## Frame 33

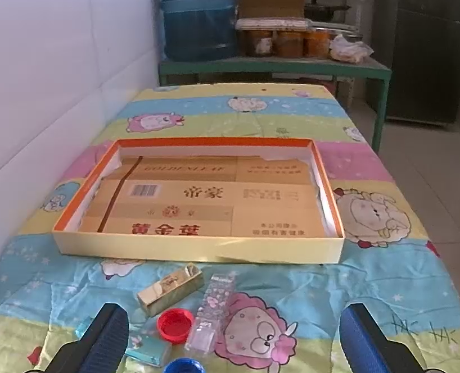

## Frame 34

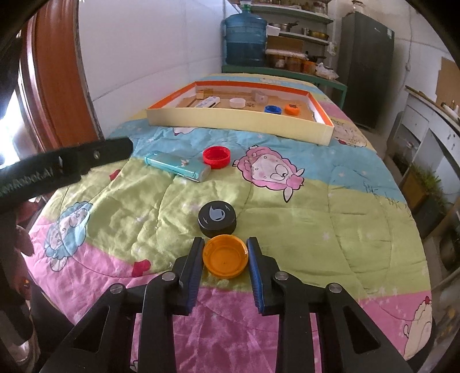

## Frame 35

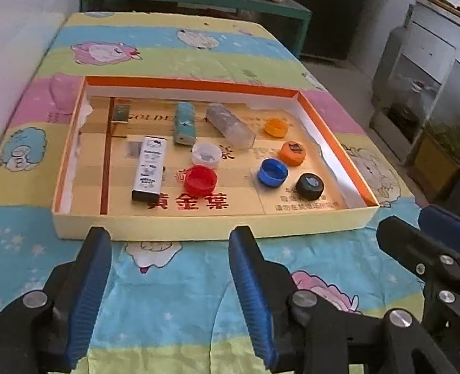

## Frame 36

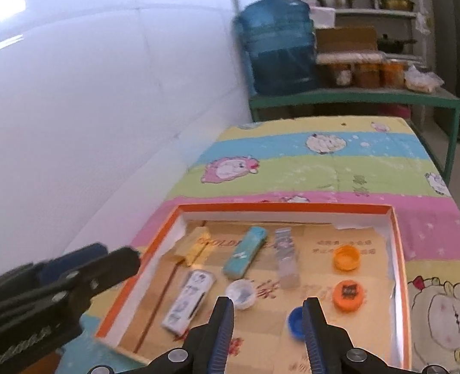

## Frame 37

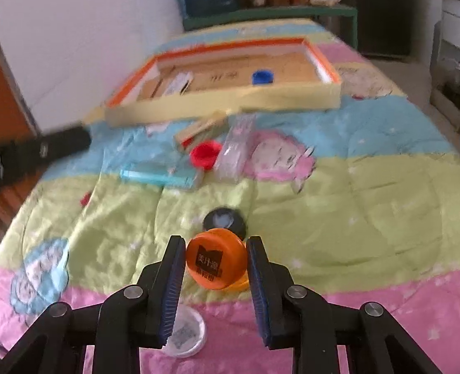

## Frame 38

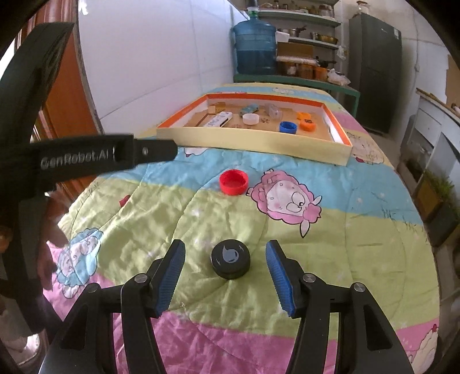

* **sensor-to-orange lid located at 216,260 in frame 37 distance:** 0.117m
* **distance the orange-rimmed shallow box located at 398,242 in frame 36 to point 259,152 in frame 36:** 0.376m
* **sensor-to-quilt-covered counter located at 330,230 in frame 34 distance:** 0.134m
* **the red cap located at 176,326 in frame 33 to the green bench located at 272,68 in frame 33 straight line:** 1.017m
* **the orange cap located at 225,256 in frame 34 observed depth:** 0.114m
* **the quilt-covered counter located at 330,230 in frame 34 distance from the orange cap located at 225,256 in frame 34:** 0.095m
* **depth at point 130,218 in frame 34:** 0.147m
